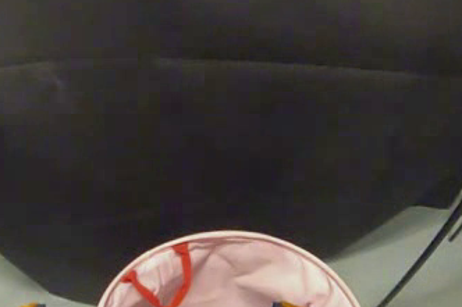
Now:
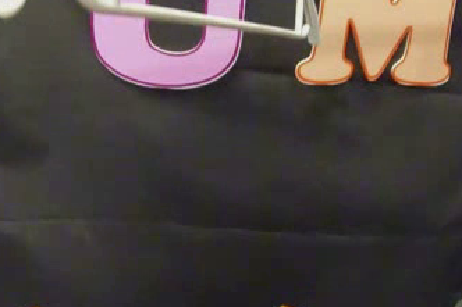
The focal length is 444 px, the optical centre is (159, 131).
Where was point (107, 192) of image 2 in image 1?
[76, 24]
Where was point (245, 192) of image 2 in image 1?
[251, 16]
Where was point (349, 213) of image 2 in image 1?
[376, 46]
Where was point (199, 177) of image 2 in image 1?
out of view
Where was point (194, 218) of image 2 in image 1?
[188, 52]
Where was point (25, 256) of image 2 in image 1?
out of view
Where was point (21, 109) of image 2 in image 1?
out of view
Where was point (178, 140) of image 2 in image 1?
out of view
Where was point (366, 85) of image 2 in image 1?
out of view
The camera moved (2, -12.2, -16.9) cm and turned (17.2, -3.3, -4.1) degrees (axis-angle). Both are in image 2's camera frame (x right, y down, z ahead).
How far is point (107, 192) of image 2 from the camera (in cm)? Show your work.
Match in image 1: (76, 24)
Lens distortion: too large to triangulate
Estimated depth ≈ 83.5 cm
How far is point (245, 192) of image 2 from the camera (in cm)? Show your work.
Match in image 1: (251, 16)
Lens distortion: too large to triangulate
Estimated depth ≈ 83.5 cm
